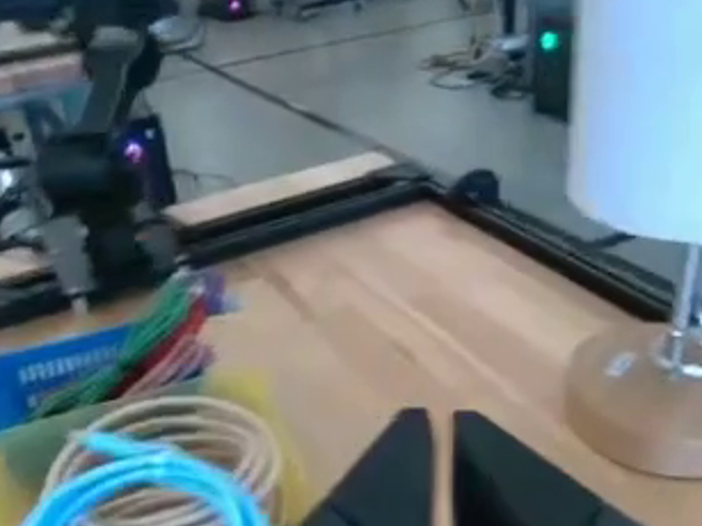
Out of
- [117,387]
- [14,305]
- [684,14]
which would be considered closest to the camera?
[684,14]

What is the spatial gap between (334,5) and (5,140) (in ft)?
10.14

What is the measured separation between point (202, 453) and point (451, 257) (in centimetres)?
38.9

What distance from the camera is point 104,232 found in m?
0.76

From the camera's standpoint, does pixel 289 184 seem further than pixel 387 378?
Yes

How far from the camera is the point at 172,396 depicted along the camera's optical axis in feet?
1.67

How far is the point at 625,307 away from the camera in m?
0.66

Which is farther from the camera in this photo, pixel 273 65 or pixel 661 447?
pixel 273 65

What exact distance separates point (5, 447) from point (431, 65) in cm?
465.7

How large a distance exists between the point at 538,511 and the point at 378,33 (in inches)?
220.10

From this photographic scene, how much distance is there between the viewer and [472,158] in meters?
3.49

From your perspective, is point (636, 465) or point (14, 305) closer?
point (636, 465)

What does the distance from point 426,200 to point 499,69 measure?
3810 mm

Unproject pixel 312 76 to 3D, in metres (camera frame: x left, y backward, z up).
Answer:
(0.242, -4.894, 1.181)

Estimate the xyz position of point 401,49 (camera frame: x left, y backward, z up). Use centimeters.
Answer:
(-34.8, -519.0, 144.2)

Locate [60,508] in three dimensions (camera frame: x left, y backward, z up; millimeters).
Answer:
(147, -375, -124)

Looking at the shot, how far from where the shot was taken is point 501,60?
14.693 ft

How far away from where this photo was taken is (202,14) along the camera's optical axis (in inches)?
219.79

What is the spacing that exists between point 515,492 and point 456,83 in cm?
462.6

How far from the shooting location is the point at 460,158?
3498 mm

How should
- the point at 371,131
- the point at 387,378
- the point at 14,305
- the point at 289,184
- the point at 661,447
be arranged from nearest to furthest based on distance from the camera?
1. the point at 661,447
2. the point at 387,378
3. the point at 14,305
4. the point at 289,184
5. the point at 371,131

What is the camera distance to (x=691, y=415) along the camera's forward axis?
48.1cm

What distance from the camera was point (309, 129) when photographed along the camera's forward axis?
12.984 feet
